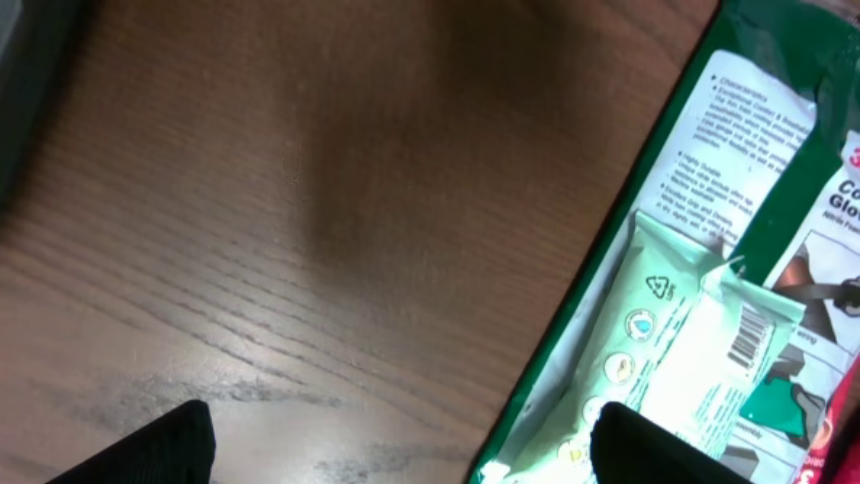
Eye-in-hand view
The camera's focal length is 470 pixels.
The fingertips would come level with the pale green wipes pack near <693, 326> after a forward move of 8.5 cm.
For the fingertips to be even with the green package near <746, 176>, the arm must advance 12.4 cm.
The up/down offset of the green package near <746, 176> from the tool axis, in the tool frame, is 1.8 cm up.
The lateral offset of the pale green wipes pack from the gripper fingertips is 11.7 cm to the right.
